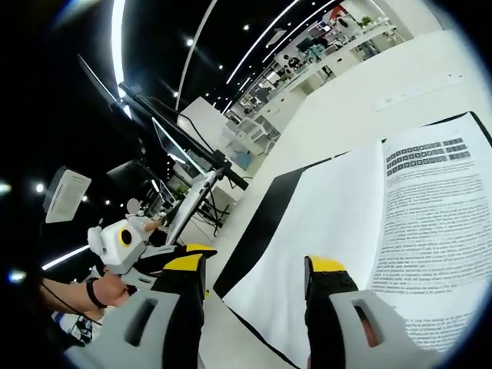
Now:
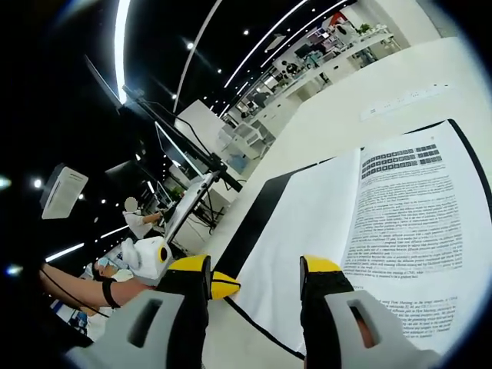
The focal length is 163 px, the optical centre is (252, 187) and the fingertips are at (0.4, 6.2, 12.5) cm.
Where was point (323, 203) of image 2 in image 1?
[343, 203]
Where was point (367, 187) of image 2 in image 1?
[395, 186]
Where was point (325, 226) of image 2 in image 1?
[348, 232]
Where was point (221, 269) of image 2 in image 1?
[227, 276]
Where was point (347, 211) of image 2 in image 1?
[374, 215]
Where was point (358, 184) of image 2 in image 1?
[384, 183]
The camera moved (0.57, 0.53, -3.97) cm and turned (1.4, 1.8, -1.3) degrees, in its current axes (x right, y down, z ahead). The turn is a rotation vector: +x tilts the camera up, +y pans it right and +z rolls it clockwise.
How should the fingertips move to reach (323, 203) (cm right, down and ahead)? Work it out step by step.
Same point in image 1: (343, 203)
Lens distortion: too large to triangulate
Depth by eye ~ 22.9 cm
Right of the camera ~ 10.8 cm
Down from the camera ~ 2.3 cm
From the fingertips = (right, down, depth) - fingertips = (10.8, 2.3, 22.9) - (0.4, 6.2, 12.5) = (10.4, -3.9, 10.4) cm
Would the fingertips close on that exact spot? no
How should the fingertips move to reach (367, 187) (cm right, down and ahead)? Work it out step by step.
Same point in image 1: (395, 186)
Lens distortion: too large to triangulate
Depth by eye ~ 17.4 cm
Right of the camera ~ 15.0 cm
Down from the camera ~ 0.0 cm
From the fingertips = (right, down, depth) - fingertips = (15.0, 0.0, 17.4) - (0.4, 6.2, 12.5) = (14.6, -6.2, 4.9) cm
Would the fingertips close on that exact spot? no
